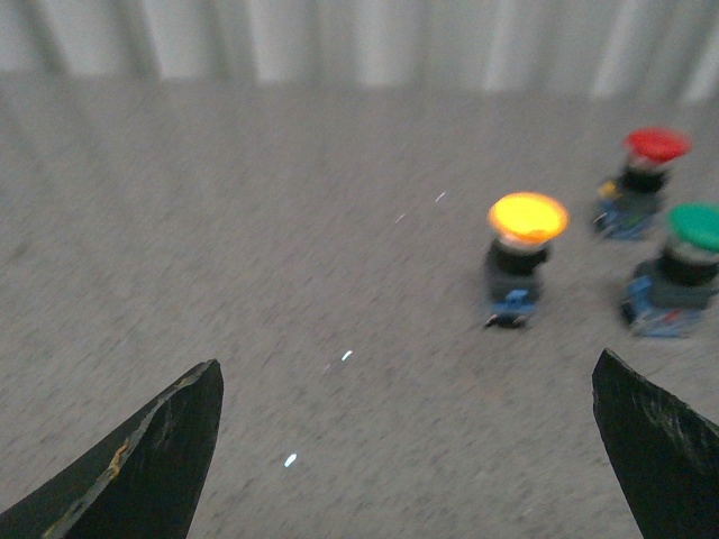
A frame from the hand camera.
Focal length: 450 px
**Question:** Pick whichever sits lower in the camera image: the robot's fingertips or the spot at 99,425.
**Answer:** The spot at 99,425 is lower in the camera image.

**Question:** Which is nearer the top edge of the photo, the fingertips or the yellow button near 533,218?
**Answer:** The yellow button near 533,218 is nearer the top of the photo than the fingertips.

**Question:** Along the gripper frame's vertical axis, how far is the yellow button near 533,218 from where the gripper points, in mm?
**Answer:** Shift 26 millimeters down.

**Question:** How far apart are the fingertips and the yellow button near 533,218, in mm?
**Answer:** About 176 millimeters from the yellow button near 533,218.

